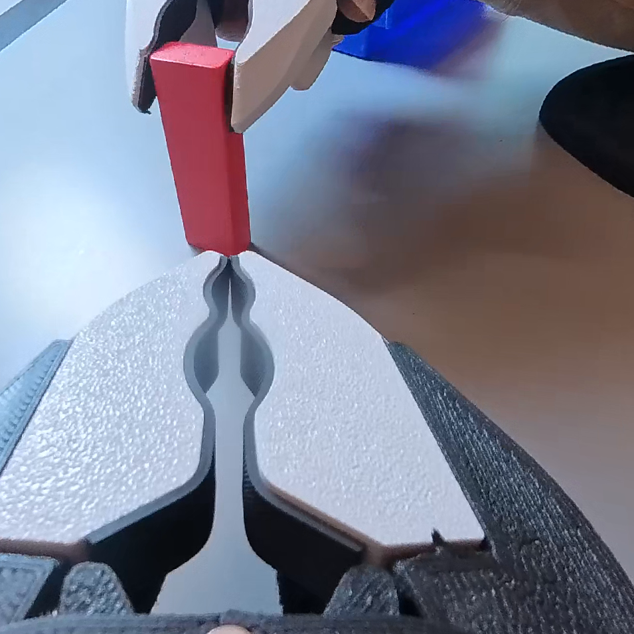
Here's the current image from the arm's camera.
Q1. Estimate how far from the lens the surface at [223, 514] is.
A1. That's 0.170 m.

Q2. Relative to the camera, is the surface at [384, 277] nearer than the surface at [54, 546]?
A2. No.

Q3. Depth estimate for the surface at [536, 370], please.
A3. 0.213 m from the camera.

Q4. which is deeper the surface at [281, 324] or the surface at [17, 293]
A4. It would be the surface at [17, 293].

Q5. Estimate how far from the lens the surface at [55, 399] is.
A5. The depth is 0.079 m.

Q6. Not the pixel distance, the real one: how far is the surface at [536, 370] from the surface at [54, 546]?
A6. 0.188 m or so.

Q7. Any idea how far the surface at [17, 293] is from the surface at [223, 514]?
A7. approx 0.141 m

